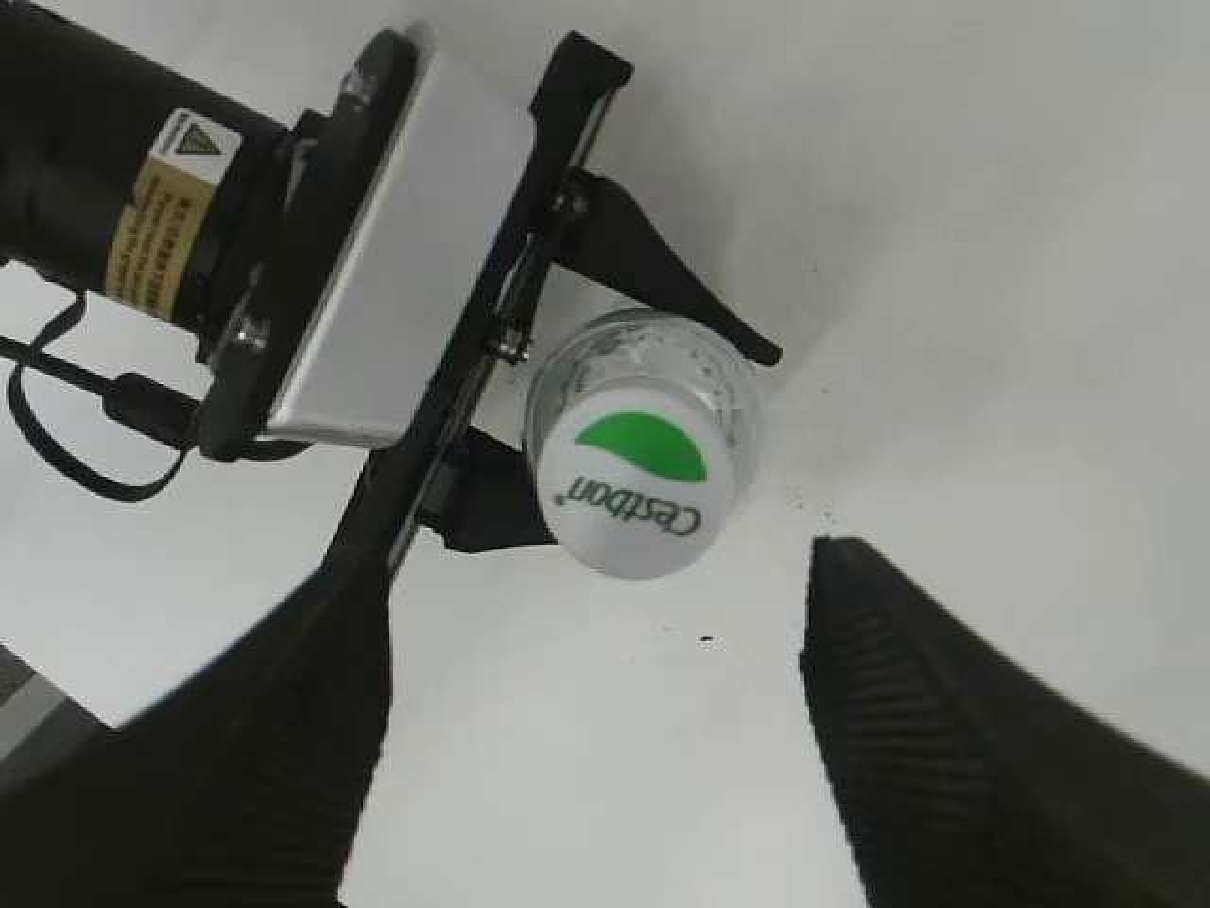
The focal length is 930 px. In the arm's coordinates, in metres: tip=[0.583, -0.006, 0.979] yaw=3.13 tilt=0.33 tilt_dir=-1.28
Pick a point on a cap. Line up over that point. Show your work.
Cap: at (641, 488)
Where the gripper would land: (615, 559)
Gap right in the picture ≈ 0.004 m
Gap up in the picture ≈ 0.011 m
Picture right, in the arm's axes = (cos(yaw), sin(yaw)) = (cos(3.13), sin(3.13)) = (-1.000, 0.012)
Picture up, in the arm's axes = (-sin(yaw), cos(yaw)) = (-0.012, -1.000)
Move = gap right × picture right + gap up × picture up = 0.004 × (-1.000, 0.012) + 0.011 × (-0.012, -1.000) = (-0.004, -0.011) m
Target = tip + move = (0.583, -0.006) + (-0.004, -0.011) = (0.579, -0.017) m
Length of the move = √((-0.004)² + (-0.011)²) = 0.012 m
Lined up before moving (within 0.02 m)? 0.012 < 0.02, so yes
